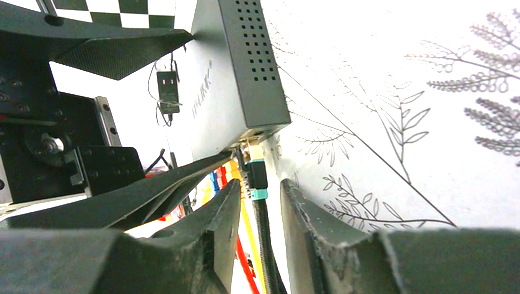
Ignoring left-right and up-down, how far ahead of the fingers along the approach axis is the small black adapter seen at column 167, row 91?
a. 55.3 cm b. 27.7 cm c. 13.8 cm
b
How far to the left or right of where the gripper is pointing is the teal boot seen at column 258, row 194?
Left 0.1 cm.
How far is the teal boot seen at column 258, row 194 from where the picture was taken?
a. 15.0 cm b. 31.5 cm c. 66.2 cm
a
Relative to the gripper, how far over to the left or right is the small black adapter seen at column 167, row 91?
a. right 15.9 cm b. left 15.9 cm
b
